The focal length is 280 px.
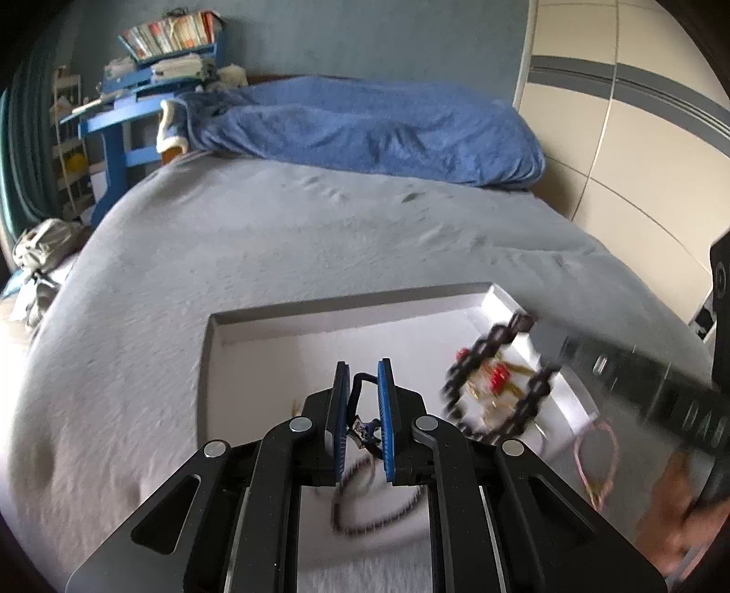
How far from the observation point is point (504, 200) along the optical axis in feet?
2.55

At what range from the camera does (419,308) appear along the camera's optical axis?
10.83 inches

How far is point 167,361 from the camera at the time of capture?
19.7cm

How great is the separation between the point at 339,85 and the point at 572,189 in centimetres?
132.9

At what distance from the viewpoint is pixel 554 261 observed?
1.542ft

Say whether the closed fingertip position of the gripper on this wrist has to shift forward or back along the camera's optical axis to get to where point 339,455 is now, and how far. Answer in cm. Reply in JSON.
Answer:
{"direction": "back", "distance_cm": 5.8}

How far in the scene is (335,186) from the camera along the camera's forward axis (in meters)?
0.60

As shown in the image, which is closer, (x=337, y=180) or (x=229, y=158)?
(x=337, y=180)

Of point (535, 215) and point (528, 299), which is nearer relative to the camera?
point (528, 299)

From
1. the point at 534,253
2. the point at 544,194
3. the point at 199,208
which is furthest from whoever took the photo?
the point at 544,194

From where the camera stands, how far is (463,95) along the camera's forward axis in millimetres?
881

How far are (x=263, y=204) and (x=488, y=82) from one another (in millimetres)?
1842

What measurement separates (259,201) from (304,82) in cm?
78.4

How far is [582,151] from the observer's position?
40.90 inches

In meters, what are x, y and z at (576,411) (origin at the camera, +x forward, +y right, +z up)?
(0.190, 0.193, -0.101)

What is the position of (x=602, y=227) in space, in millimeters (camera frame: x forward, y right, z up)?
(1028, 1215, 378)

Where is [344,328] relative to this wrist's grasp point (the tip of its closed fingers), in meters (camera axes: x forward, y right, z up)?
(0.125, -0.019, 0.010)

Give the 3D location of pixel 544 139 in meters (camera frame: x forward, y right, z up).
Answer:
(1.295, 1.136, 1.028)

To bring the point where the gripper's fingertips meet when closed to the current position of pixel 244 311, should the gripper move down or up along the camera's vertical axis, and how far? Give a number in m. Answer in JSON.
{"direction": "up", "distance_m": 0.026}

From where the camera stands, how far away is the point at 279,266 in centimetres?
33.0

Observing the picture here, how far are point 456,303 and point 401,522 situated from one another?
0.721 feet

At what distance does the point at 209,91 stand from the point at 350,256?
1.03 metres

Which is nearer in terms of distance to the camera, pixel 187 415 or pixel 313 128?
pixel 187 415

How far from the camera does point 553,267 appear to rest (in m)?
0.45

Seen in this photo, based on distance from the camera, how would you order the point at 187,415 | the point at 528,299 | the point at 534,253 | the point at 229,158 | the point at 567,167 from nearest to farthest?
the point at 187,415 → the point at 528,299 → the point at 534,253 → the point at 229,158 → the point at 567,167

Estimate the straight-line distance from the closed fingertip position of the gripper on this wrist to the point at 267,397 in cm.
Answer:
10.3

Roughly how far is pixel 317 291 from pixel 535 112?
6.563 feet
